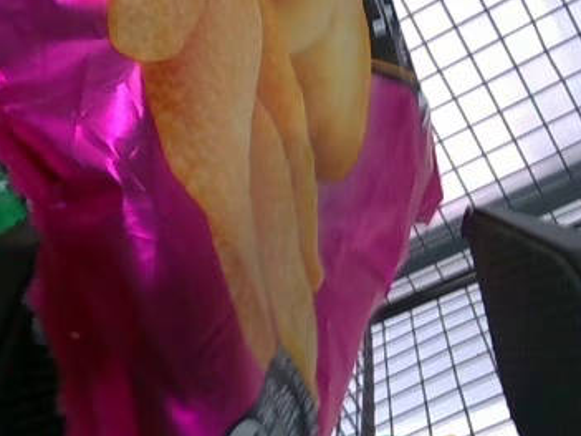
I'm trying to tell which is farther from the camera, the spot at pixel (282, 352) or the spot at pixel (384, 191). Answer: spot at pixel (384, 191)
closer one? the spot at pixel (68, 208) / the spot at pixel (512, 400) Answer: spot at pixel (68, 208)
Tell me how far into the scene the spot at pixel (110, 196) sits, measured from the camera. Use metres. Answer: 0.068
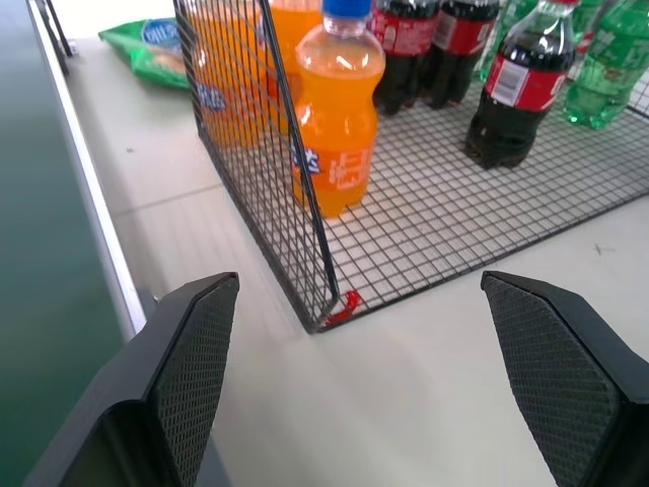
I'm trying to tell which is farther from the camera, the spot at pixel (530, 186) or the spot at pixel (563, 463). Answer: spot at pixel (530, 186)
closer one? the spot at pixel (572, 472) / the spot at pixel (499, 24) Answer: spot at pixel (572, 472)
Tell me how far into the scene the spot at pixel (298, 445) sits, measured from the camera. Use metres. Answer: 0.199
